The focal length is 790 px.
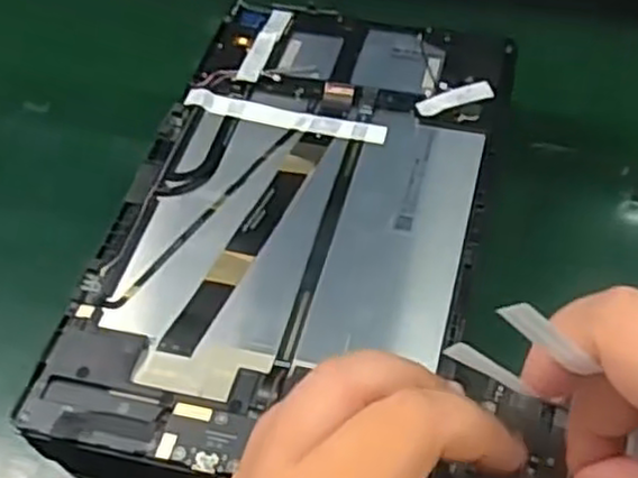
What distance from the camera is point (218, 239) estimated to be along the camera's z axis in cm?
32.6

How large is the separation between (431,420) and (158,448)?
115mm

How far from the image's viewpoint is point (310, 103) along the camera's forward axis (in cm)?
36.7

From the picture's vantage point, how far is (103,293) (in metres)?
0.314

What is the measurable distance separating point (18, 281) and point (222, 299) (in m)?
0.136

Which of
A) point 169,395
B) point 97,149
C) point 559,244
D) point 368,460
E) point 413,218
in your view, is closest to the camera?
point 368,460

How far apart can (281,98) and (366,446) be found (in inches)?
8.52

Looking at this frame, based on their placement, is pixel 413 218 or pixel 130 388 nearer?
pixel 130 388

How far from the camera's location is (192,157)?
0.358 m

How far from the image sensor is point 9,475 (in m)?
0.329

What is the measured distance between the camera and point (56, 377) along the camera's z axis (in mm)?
291

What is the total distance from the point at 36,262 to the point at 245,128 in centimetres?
13.0

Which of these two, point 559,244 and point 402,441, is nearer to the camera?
point 402,441

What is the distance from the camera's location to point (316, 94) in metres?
0.370

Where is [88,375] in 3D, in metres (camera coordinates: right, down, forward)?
(-0.082, 0.049, 0.290)

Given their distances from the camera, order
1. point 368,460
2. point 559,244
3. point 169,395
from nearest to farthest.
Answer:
point 368,460, point 169,395, point 559,244

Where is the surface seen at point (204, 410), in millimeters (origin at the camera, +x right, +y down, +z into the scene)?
(-39, 60, 279)

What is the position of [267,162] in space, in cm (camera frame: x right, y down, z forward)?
(-2.2, -3.4, 34.8)

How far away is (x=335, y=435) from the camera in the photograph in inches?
7.64

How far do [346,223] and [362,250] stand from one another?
0.051 ft

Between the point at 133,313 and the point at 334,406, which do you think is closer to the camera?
the point at 334,406

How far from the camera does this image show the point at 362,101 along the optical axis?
0.362 meters

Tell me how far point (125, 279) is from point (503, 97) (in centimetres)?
18.7
